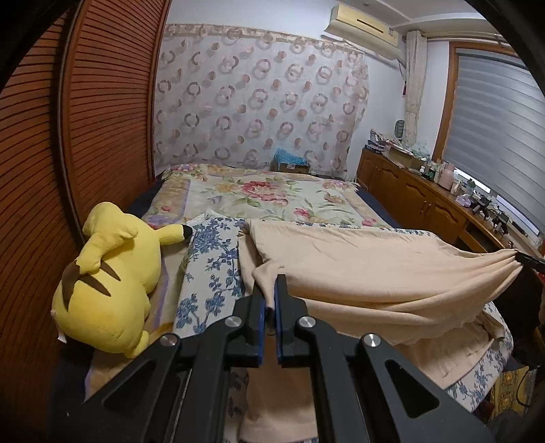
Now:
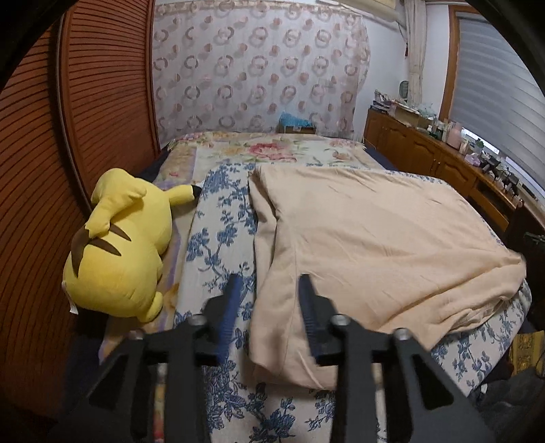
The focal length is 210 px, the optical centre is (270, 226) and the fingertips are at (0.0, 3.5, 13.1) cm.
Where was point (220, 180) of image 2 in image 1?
[211, 238]
